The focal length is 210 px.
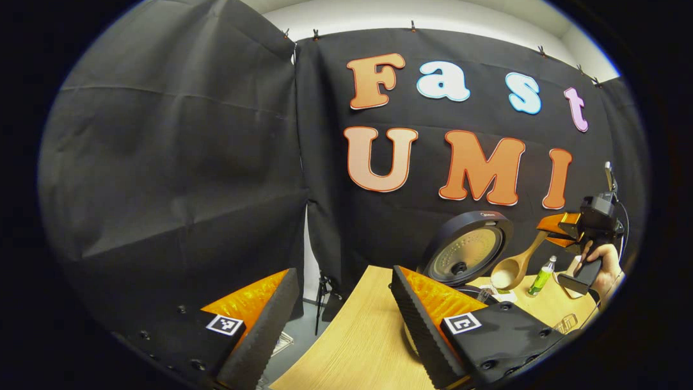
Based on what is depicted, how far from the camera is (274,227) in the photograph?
0.81 metres

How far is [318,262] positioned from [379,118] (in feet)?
3.13

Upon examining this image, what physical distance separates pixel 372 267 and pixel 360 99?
2.956ft

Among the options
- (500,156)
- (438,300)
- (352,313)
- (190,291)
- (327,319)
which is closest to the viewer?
(438,300)

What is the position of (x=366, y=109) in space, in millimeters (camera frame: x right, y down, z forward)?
(93, -443, 856)

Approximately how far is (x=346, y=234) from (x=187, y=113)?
985 millimetres

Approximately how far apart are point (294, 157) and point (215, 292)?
0.76 metres

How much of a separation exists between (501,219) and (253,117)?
85.0 centimetres

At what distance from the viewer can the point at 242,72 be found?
0.56 m

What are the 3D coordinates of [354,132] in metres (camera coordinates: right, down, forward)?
(0.037, -0.326, 0.908)

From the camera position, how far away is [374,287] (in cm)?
74.4

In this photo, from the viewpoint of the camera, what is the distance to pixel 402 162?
2.749 ft

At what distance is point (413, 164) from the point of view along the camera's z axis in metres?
0.82

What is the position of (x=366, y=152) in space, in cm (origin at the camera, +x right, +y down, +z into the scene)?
(9.3, -21.6, 90.2)

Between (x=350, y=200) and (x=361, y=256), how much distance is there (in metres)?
0.37

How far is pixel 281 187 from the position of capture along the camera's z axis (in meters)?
0.86

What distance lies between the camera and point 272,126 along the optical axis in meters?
0.78

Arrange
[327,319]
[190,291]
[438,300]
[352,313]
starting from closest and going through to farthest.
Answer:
[438,300]
[190,291]
[352,313]
[327,319]

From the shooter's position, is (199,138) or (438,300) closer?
(438,300)

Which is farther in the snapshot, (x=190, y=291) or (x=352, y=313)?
(x=352, y=313)

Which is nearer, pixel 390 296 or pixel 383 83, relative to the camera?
pixel 390 296

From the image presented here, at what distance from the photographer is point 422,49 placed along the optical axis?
26.88 inches

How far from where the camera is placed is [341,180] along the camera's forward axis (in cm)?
104.1
